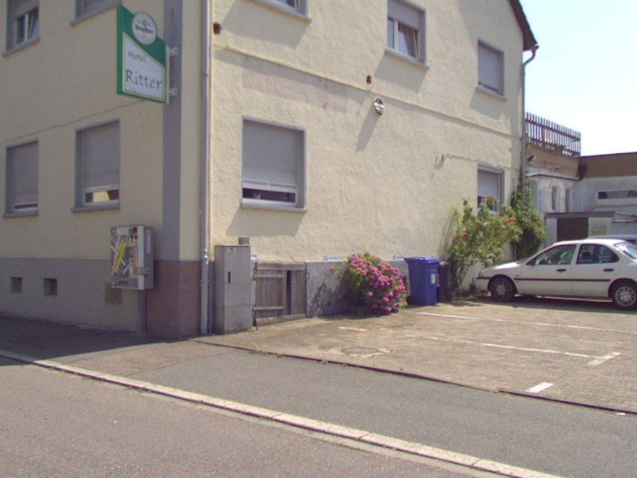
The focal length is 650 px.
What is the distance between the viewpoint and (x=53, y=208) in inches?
526

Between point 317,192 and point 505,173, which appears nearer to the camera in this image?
point 317,192

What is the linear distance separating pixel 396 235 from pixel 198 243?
5.71 m

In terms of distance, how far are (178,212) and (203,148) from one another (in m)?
1.13

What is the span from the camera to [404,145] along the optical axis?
15294 millimetres

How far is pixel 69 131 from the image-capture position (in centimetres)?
1300

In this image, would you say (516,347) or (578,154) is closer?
(516,347)

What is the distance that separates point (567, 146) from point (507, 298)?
397 inches

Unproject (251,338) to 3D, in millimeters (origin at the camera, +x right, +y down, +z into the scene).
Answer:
(-1080, 1542, 10447)

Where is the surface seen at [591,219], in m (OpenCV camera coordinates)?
(8.46, -0.59, 20.42)

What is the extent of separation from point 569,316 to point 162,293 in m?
7.72

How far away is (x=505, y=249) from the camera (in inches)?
622

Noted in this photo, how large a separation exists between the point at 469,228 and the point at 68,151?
926 cm

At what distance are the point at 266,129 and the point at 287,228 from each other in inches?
71.6

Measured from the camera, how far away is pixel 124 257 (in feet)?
35.4

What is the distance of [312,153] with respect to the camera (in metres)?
12.8

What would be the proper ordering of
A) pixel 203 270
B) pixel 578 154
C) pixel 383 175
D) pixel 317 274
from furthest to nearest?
pixel 578 154 → pixel 383 175 → pixel 317 274 → pixel 203 270

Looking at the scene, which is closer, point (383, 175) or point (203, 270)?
point (203, 270)

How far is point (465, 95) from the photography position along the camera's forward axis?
689 inches

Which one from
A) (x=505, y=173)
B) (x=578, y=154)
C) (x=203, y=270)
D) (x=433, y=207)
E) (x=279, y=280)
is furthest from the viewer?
(x=578, y=154)

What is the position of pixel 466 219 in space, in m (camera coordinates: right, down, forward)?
(3.64, -0.46, 16.13)

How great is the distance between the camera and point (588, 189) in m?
23.7

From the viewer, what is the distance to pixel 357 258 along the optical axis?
13.2 metres
